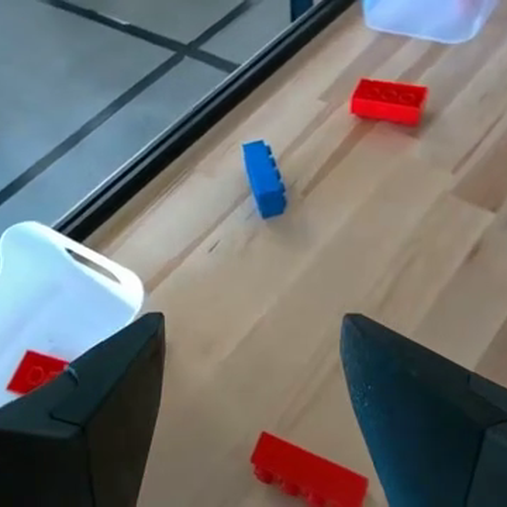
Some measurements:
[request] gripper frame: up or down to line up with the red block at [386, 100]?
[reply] The gripper should go up.
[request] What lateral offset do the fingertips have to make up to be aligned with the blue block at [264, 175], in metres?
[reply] For the blue block at [264, 175]: 0.027 metres right.
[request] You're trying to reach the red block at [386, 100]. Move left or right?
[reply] It's right for the red block at [386, 100].
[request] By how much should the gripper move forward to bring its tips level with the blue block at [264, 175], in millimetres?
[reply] Around 291 millimetres forward.
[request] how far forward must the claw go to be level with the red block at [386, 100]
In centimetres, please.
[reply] Close to 35.4 centimetres.
